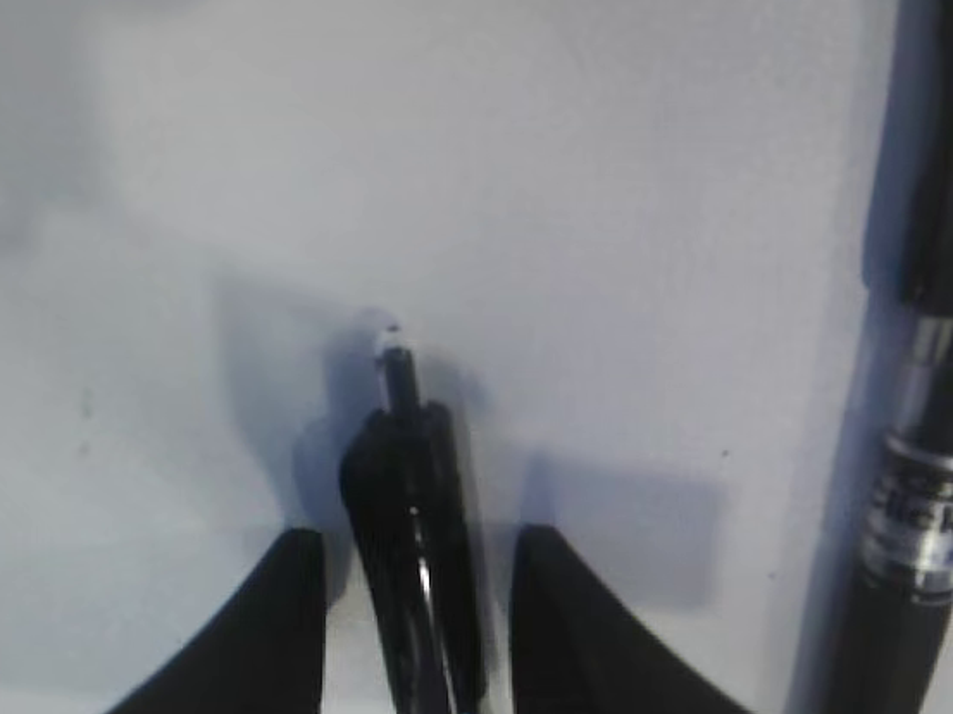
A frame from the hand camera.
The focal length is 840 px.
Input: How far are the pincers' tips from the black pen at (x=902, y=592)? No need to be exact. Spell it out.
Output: Six centimetres.
